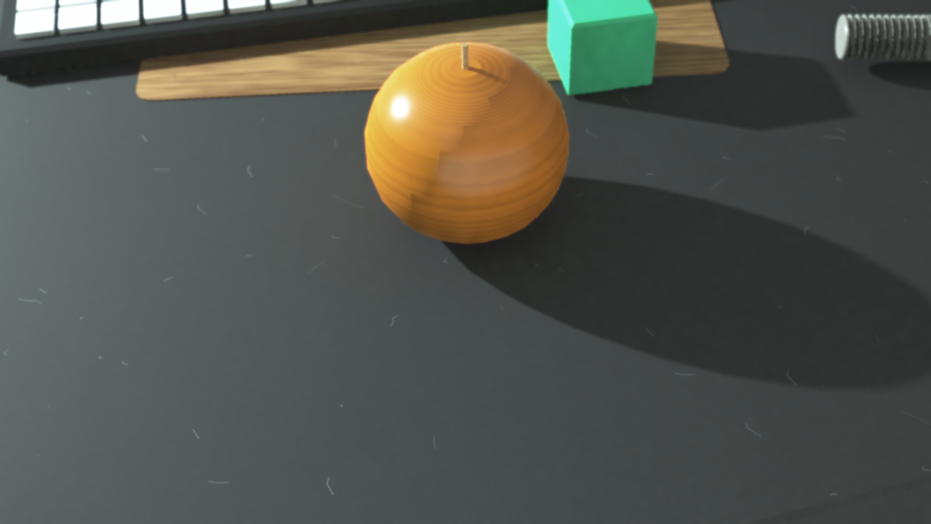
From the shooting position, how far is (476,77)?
489mm

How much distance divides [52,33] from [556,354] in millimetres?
284

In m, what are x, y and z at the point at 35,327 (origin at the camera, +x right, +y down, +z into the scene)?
(-0.159, 0.024, 0.503)

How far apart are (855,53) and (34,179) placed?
35.3 centimetres

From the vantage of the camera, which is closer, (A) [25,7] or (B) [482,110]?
(B) [482,110]

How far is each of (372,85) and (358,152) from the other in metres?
0.04

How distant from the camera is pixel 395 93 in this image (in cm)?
49.6

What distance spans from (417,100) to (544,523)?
0.512 feet

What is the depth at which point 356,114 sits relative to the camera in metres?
0.59

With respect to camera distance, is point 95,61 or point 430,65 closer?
point 430,65

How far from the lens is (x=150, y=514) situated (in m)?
0.44

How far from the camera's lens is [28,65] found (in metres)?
0.61

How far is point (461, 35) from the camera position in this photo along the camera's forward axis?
2.059 ft

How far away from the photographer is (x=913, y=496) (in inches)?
17.74

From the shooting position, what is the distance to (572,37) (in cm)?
57.1

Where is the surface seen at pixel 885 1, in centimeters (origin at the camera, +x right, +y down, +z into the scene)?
(19.8, -12.2, 64.1)
